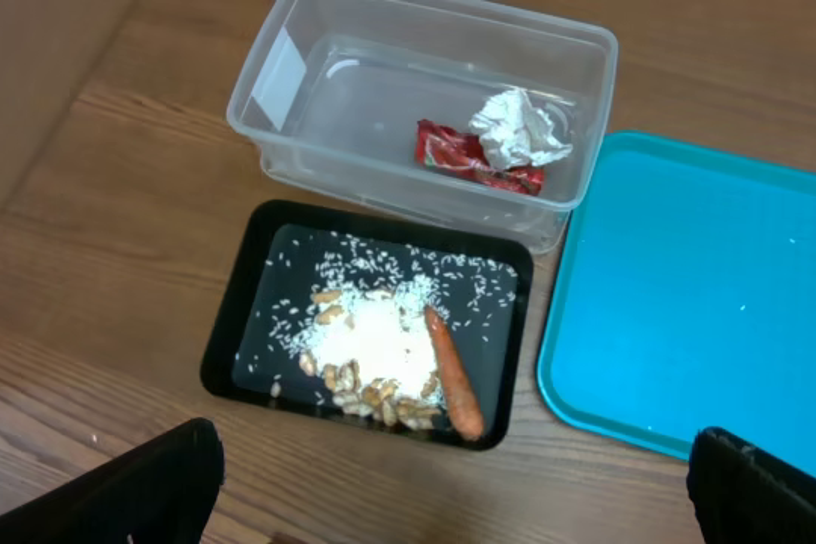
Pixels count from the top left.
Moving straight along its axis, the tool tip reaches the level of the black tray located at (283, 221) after 15.5 inches.
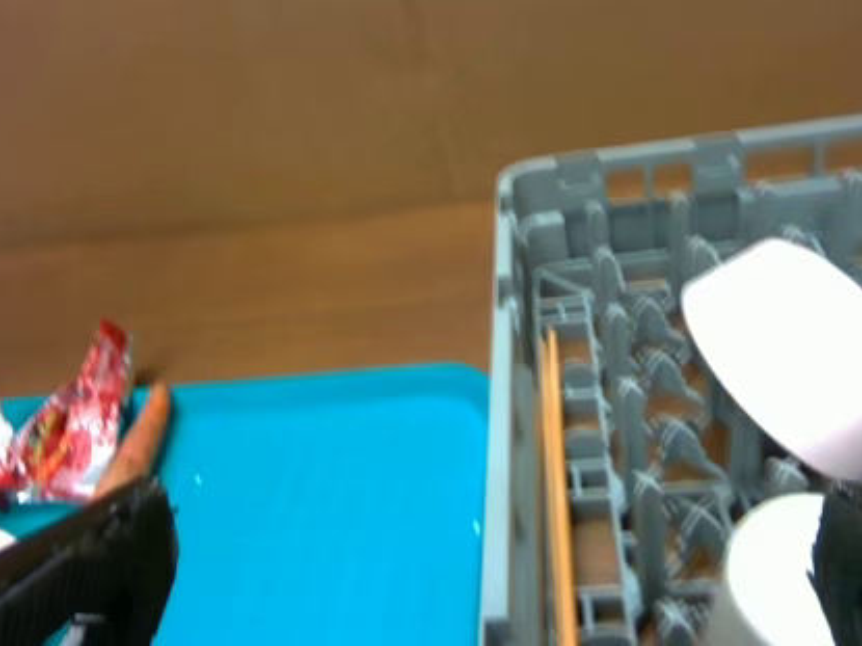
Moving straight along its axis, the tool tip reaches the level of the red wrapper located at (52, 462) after 10.4 inches.
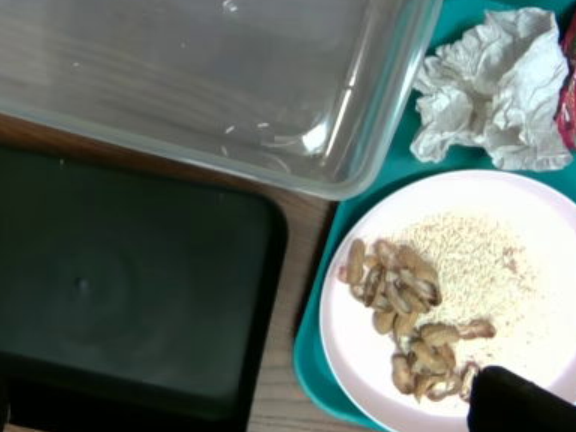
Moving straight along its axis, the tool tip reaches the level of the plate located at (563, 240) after 7.7 inches.
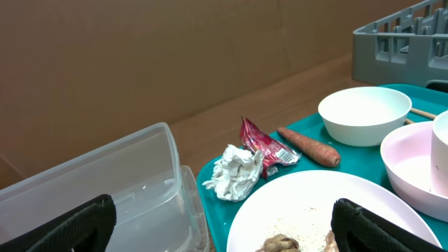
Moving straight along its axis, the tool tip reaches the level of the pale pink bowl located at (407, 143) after 6.5 inches.
